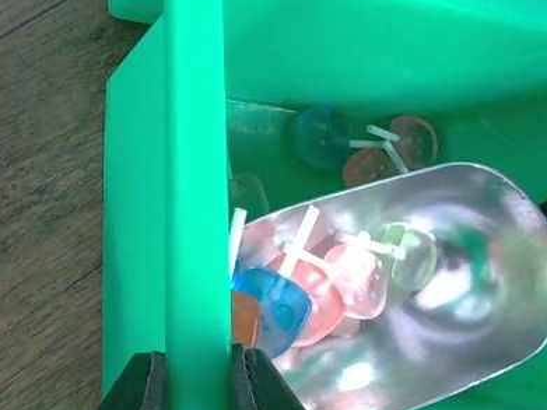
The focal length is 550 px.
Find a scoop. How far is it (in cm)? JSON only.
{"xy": [487, 311], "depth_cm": 15.7}
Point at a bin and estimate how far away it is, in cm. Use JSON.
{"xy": [288, 17], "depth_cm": 13.2}
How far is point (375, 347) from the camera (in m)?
0.157
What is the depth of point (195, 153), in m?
0.092
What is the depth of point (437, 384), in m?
0.150
